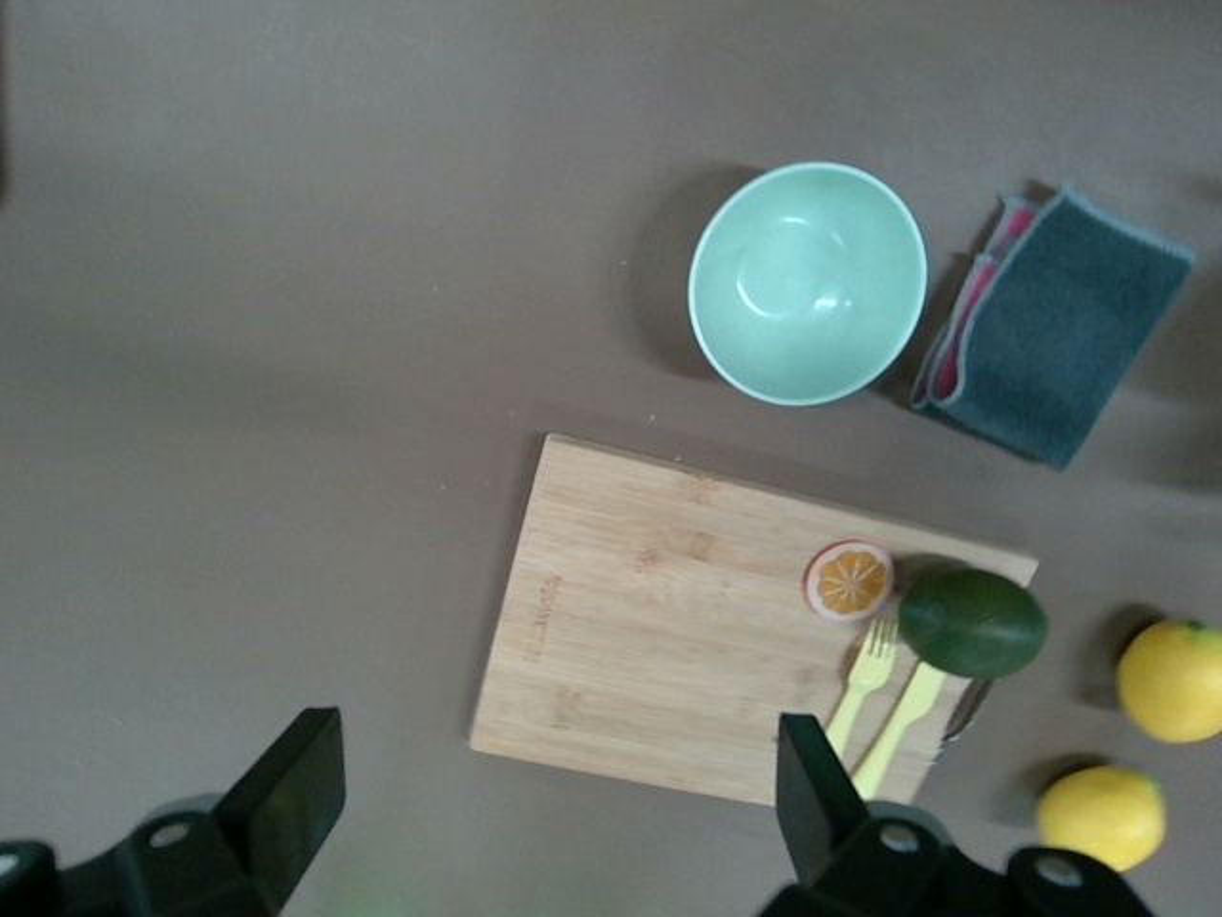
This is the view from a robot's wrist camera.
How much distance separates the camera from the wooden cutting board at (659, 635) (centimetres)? 48.4
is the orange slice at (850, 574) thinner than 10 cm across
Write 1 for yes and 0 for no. 1
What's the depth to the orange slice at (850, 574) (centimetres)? 46.7
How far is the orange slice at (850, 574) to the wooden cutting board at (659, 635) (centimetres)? 12.8
